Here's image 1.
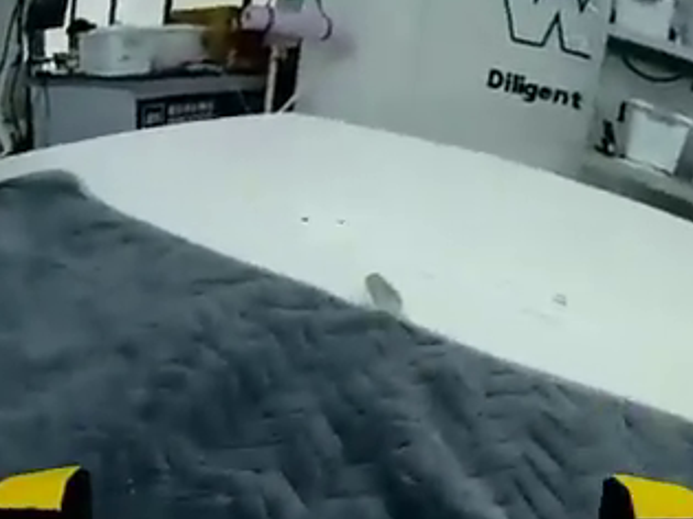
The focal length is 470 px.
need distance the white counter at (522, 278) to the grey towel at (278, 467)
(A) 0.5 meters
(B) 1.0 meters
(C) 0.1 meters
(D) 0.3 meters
(D)
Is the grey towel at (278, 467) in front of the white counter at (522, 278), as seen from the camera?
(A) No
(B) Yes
(B)
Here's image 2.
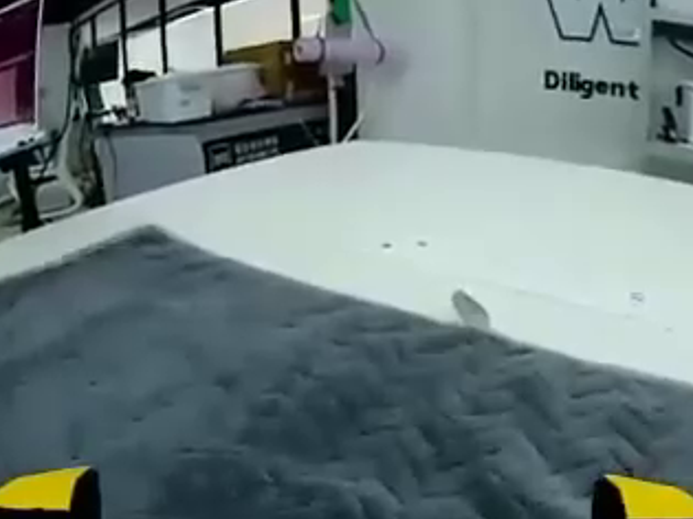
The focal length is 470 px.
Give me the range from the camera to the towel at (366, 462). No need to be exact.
0.2 meters
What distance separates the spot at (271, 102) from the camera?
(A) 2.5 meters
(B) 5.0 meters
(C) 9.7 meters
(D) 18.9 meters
(A)
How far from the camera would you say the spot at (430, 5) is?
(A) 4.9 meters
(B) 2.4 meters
(B)
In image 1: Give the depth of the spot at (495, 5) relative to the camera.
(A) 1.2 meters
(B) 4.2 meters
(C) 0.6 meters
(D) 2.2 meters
(D)
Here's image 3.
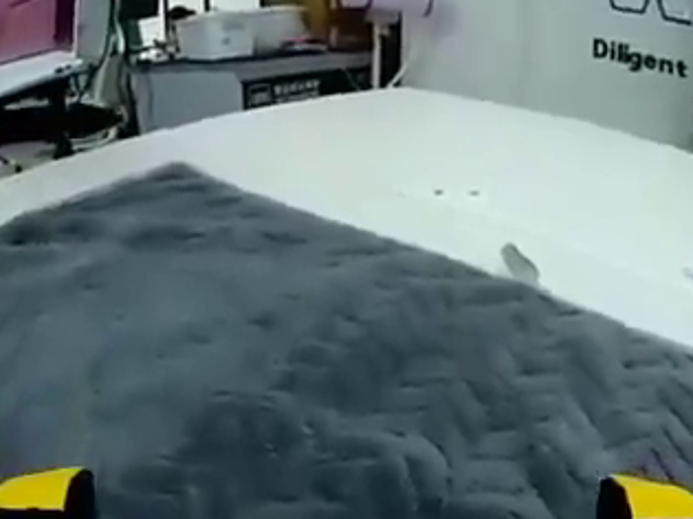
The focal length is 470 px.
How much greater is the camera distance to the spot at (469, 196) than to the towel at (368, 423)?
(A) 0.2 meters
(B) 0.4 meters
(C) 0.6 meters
(A)
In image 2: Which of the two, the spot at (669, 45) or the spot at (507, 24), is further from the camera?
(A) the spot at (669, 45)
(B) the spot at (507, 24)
(B)
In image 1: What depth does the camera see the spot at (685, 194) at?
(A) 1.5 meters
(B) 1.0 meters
(A)
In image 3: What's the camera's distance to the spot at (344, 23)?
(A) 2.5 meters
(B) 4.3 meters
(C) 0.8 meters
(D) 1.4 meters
(A)
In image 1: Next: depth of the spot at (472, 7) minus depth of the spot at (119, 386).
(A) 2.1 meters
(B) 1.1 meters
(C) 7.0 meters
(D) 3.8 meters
(A)
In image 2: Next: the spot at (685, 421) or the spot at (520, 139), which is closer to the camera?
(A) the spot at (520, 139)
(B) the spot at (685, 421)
(B)
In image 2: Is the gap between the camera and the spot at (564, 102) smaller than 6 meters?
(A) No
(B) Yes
(B)
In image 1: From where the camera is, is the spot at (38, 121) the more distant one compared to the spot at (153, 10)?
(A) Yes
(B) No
(B)
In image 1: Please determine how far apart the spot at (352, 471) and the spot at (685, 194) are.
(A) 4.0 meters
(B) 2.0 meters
(B)
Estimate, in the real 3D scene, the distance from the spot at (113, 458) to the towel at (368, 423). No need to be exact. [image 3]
0.1 meters
